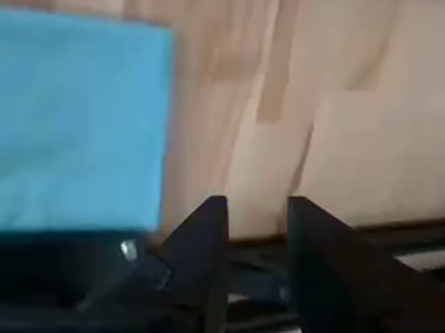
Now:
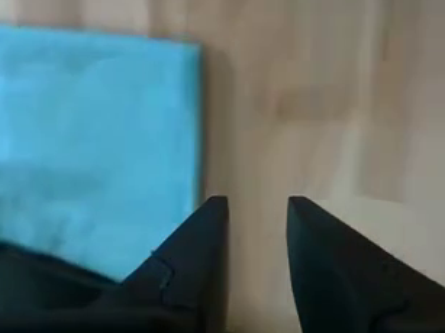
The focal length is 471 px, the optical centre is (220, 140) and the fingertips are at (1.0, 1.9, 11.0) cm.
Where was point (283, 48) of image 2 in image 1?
[223, 27]
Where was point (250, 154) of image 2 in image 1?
[193, 105]
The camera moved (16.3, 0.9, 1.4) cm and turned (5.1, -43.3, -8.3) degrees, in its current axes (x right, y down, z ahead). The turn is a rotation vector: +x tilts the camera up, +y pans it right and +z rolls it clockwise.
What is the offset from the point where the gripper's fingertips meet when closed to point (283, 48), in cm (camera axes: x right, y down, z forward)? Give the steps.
Same point in image 1: (223, 27)
Lens distortion: small
Corrected for the turn = (223, 27) rotated by (-5.1, 43.3, 8.3) degrees = (686, 73)
Parallax in x = 686 − 283 = 403 px
Pixels from centre = 686 − 220 = 466 px
Depth = (focal length × move right − pixels from centre × move ahead) / parallax = (471 × 16.3 − 466 × 1.4) / 403 = (7677.3 − 652.4) / 403 = 7024.9 / 403 = 17.4 cm
Right of the camera = (x − centre x) × depth / focal length = (283 − 220) × 17.4 / 471 = 2.3 cm
Down from the camera = (y − centre y) × depth / focal length = (48 − 140) × 17.4 / 471 = -3.4 cm
Offset = (right, down, depth) − fingertips = (2.3, -3.4, 17.4) − (1.0, 1.9, 11.0) = (1.3, -5.3, 6.4) cm
Between the fingers? no
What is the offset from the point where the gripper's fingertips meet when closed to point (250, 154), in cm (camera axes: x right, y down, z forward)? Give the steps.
Same point in image 1: (193, 105)
Lens distortion: small
Corrected for the turn = (193, 105) rotated by (-5.1, 43.3, 8.3) degrees = (618, 173)
Parallax in x = 618 − 250 = 368 px
Pixels from centre = 618 − 220 = 398 px
Depth = (focal length × move right − pixels from centre × move ahead) / parallax = (471 × 16.3 − 398 × 1.4) / 368 = (7677.3 − 557.2) / 368 = 7120.1 / 368 = 19.3 cm
Right of the camera = (x − centre x) × depth / focal length = (250 − 220) × 19.3 / 471 = 1.2 cm
Down from the camera = (y − centre y) × depth / focal length = (154 − 140) × 19.3 / 471 = 0.6 cm
Offset = (right, down, depth) − fingertips = (1.2, 0.6, 19.3) − (1.0, 1.9, 11.0) = (0.2, -1.3, 8.3) cm
Between the fingers? no
